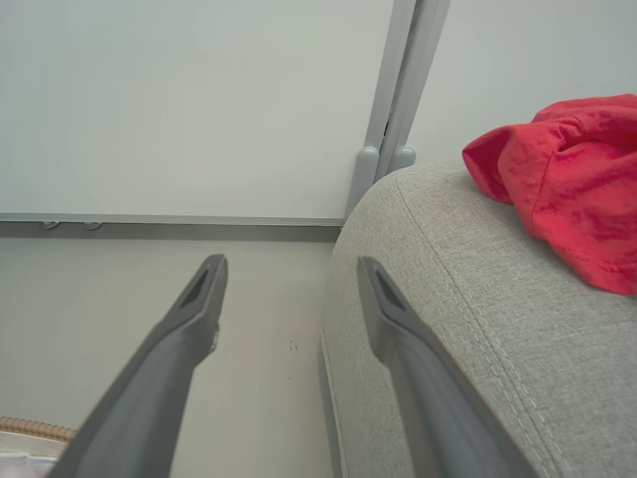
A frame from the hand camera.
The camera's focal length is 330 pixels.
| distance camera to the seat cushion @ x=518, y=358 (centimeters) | 17.3 |
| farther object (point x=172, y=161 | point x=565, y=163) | point x=172, y=161 |
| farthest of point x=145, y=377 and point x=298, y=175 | point x=298, y=175 |
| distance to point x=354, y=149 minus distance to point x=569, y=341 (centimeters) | 41.4 |
